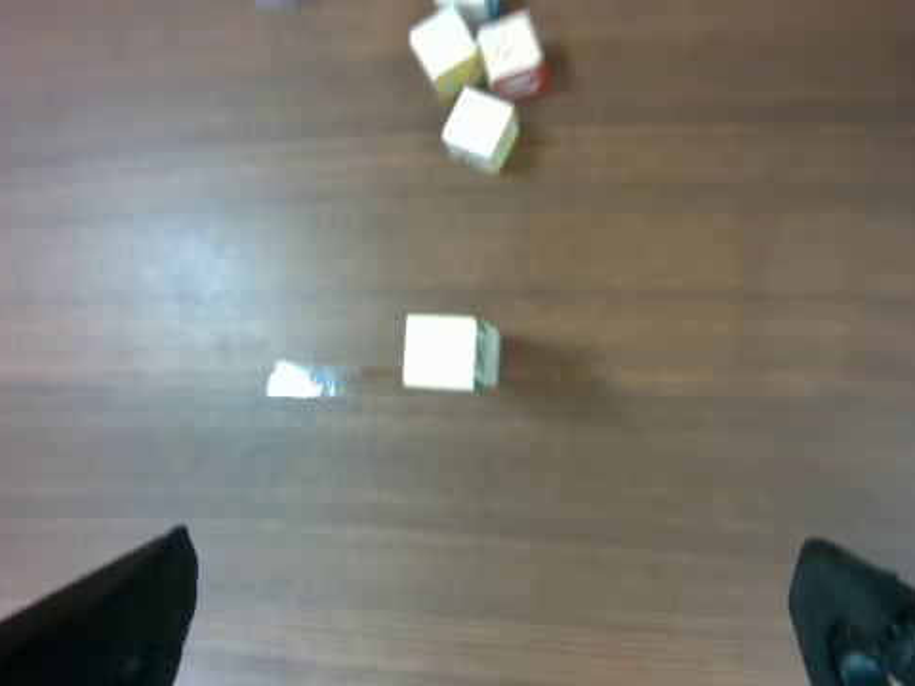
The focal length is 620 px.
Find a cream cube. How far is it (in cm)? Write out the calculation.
Location: (450, 359)
Edges: (449, 389), (454, 316)
Apparent size = sqrt((454 - 449)**2 + (389 - 316)**2) = 73 px
Physical size ~ 3.1 cm
Depth = focal length * physical size / apparent size = 620 * 3.1 / 73 = 26.3 cm
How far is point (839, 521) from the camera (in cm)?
31.6
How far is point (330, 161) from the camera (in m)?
0.378
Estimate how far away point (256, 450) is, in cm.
36.4
